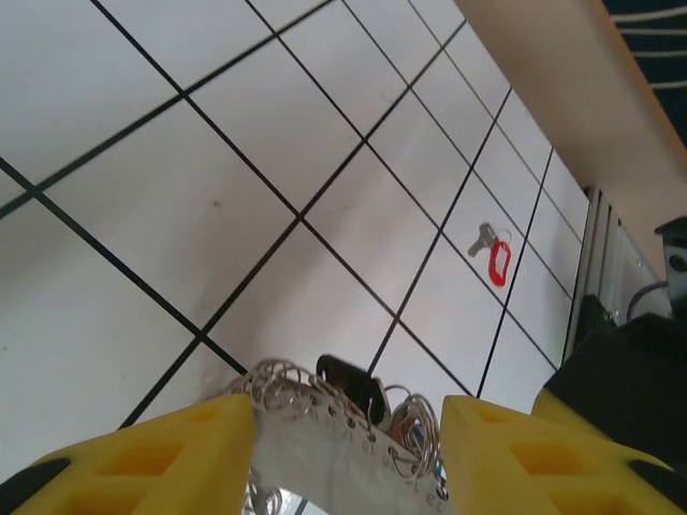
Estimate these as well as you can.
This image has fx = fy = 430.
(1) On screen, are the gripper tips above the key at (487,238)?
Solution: no
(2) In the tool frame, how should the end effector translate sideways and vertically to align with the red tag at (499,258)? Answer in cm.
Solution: right by 15.0 centimeters, down by 10.8 centimeters
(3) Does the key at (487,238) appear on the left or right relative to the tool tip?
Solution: right
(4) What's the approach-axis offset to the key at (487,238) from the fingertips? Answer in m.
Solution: 0.304 meters
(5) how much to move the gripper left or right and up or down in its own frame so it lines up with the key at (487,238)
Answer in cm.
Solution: right by 13.7 centimeters, down by 9.0 centimeters
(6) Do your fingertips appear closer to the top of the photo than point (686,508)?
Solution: yes
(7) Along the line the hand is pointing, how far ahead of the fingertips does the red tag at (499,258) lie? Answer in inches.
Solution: 11.8 inches
